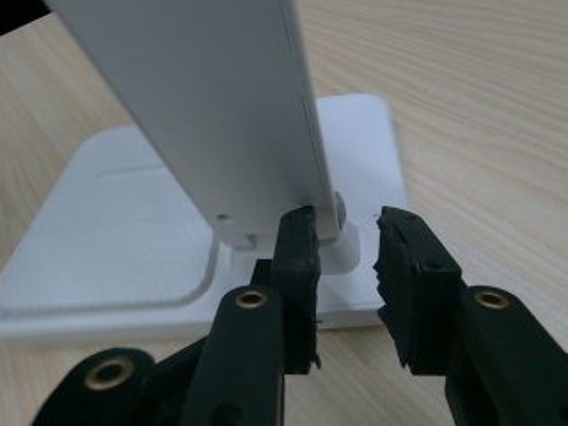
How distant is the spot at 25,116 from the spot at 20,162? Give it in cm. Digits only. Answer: 5.3
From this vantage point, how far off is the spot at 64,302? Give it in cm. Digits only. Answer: 16.2
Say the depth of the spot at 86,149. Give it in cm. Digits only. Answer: 22.9
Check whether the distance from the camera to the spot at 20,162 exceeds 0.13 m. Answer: yep
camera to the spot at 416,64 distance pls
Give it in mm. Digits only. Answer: 224
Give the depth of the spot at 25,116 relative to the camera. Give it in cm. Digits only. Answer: 28.5
